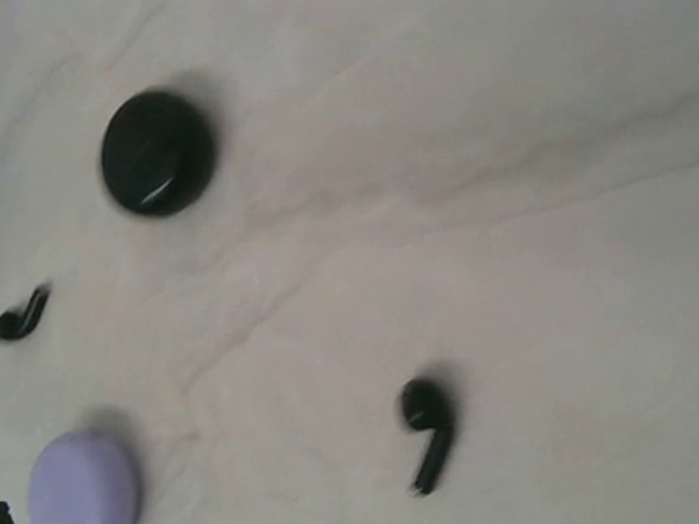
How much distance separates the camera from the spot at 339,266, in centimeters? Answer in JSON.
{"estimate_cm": 22.1}
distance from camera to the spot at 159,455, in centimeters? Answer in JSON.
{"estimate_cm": 25.3}
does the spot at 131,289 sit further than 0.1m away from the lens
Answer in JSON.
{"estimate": true}
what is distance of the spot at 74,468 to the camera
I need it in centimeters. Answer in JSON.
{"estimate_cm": 25.0}
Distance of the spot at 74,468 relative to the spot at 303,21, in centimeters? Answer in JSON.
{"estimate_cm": 18.2}
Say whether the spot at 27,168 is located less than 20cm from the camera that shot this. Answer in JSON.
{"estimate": false}
